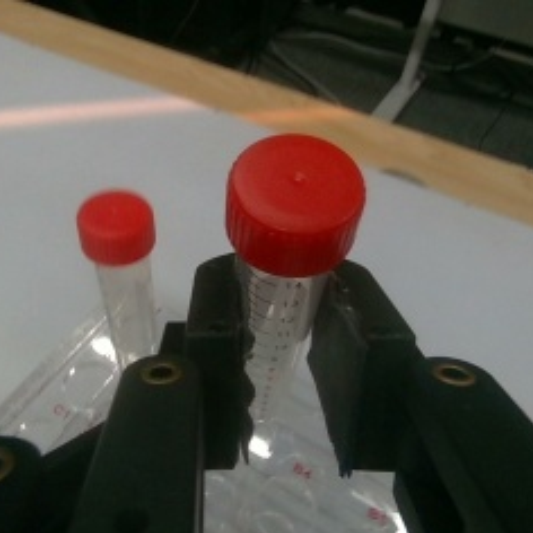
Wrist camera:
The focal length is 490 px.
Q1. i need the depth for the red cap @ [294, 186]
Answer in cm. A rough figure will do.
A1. 6

